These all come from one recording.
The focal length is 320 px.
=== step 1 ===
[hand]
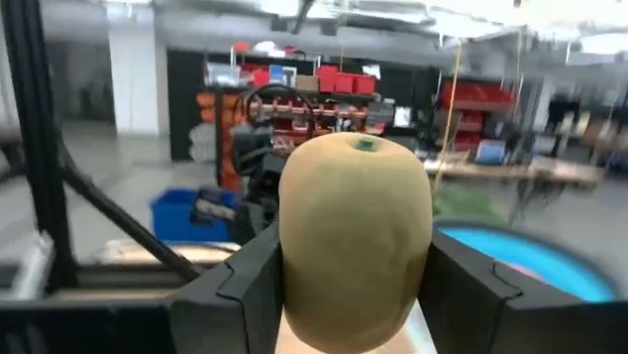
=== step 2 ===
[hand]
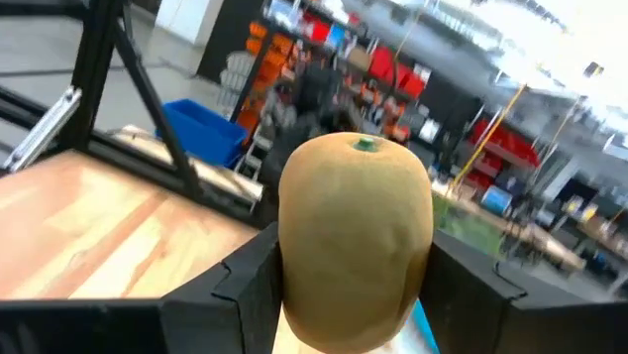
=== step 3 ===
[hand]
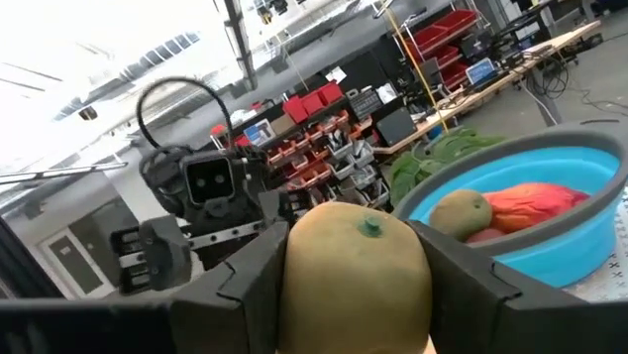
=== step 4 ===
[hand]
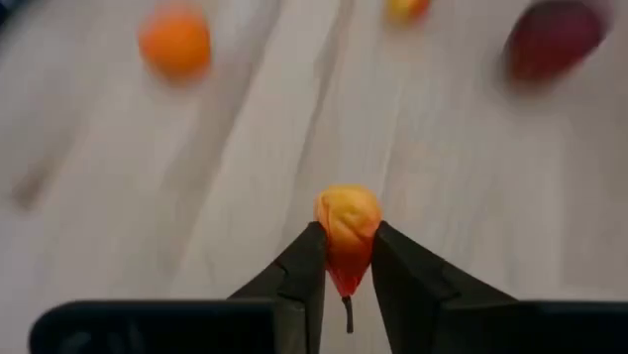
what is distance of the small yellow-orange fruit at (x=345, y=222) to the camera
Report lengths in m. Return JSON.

{"result_m": 0.10}

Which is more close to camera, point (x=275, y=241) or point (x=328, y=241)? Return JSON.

{"result": "point (x=328, y=241)"}

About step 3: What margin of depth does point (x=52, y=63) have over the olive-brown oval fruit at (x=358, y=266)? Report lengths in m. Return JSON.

{"result_m": 2.72}

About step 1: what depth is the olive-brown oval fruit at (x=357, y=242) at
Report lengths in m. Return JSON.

{"result_m": 0.08}

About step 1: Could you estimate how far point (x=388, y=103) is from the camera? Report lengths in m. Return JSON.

{"result_m": 4.78}

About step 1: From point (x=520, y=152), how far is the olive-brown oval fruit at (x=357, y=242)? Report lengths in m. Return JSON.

{"result_m": 3.29}

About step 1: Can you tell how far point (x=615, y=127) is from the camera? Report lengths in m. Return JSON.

{"result_m": 4.59}

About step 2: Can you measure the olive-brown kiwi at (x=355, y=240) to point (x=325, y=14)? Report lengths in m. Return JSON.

{"result_m": 3.96}

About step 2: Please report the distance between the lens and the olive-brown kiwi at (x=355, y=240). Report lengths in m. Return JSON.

{"result_m": 0.08}

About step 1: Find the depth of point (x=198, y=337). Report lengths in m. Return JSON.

{"result_m": 0.04}

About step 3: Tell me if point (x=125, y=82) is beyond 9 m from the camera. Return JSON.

{"result": false}

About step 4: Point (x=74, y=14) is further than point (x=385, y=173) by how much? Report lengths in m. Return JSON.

{"result_m": 0.06}

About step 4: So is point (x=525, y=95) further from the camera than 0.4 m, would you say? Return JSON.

{"result": false}

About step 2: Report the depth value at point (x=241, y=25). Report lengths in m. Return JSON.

{"result_m": 3.66}

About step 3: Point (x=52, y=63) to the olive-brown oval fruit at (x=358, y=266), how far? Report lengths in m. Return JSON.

{"result_m": 3.71}

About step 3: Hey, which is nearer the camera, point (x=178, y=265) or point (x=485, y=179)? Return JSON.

{"result": "point (x=178, y=265)"}

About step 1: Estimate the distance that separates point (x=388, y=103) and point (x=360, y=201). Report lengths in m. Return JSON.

{"result_m": 4.96}

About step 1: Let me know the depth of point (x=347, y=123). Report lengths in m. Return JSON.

{"result_m": 2.24}

